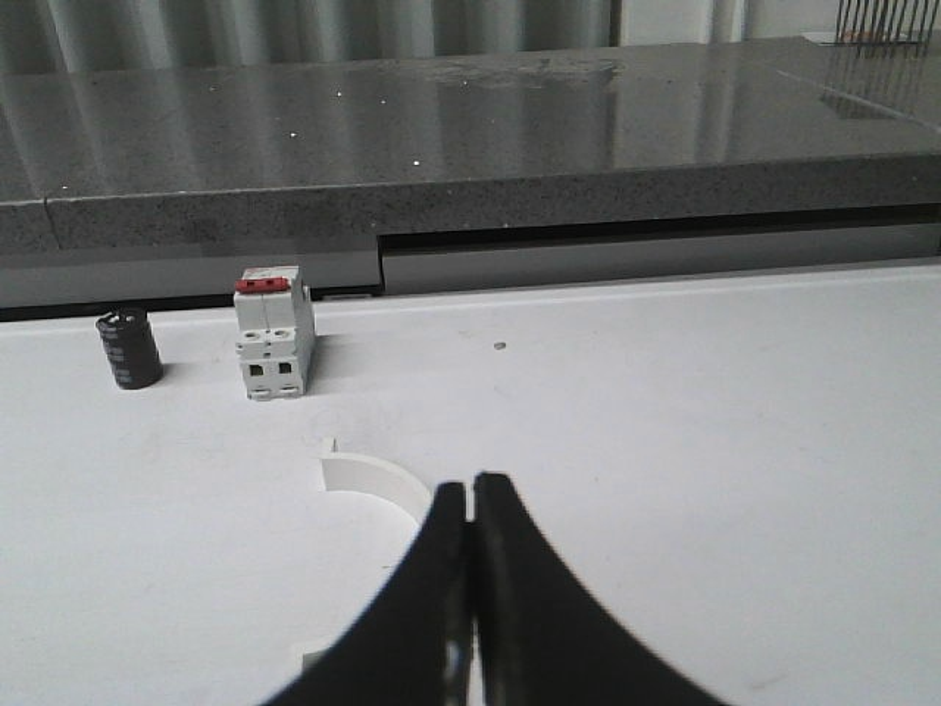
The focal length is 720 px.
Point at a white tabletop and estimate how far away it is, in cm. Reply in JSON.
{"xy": [706, 441], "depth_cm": 40.9}
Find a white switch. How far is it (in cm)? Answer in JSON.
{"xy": [272, 334], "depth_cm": 44.7}
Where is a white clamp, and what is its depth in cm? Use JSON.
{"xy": [366, 480], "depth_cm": 37.7}
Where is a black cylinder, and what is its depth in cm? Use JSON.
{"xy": [131, 349], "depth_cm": 46.7}
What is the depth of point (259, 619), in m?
0.315
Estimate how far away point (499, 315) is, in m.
0.551
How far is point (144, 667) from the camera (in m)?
0.296
